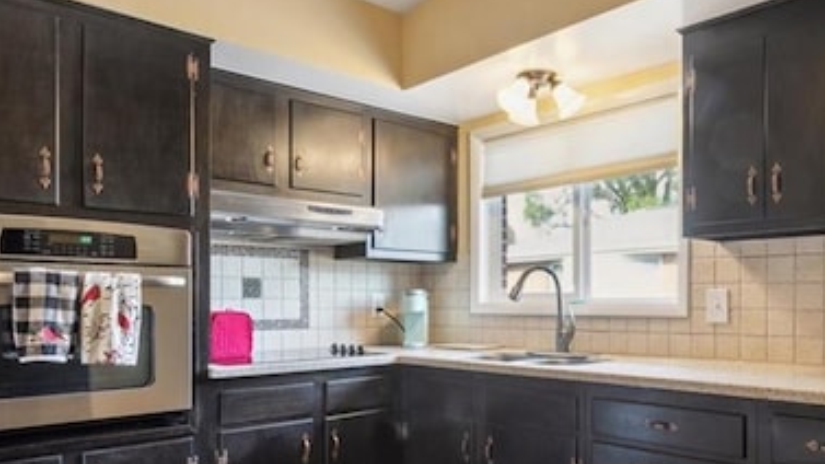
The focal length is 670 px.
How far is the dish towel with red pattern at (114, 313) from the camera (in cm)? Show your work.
Edge pixels: (110, 271), (110, 365)
Actual size ≈ 31.6 cm
Size in pixels = 365 − 271 = 94 px
Depth = focal length × actual size ÷ size in pixels = 670 × 31.6 ÷ 94 = 225.2 cm
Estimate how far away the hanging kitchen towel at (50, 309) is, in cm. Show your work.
Edge pixels: (45, 268), (45, 363)
Actual size ≈ 30.0 cm
Size in pixels = 363 − 268 = 95 px
Depth = focal length × actual size ÷ size in pixels = 670 × 30.0 ÷ 95 = 211.6 cm
